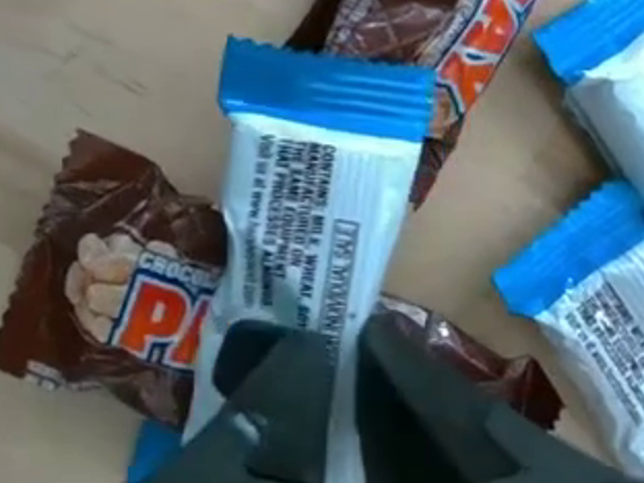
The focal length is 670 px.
Operator: Would the surface at (242, 151) be more than 7 cm from the camera in this shot? Answer yes or no.
Robot: Yes.
Operator: Depth of the surface at (44, 242) from the viewer, in cm?
Robot: 11.4 cm.
Operator: Give the depth of the surface at (137, 335) relative to the camera. I need it in cm.
Robot: 11.4 cm.
Operator: How much distance separates the camera from the surface at (640, 112), in cm?
Robot: 12.5 cm.
Operator: From the surface at (599, 242), how far is the surface at (290, 190), in cm?
Robot: 6.5 cm.
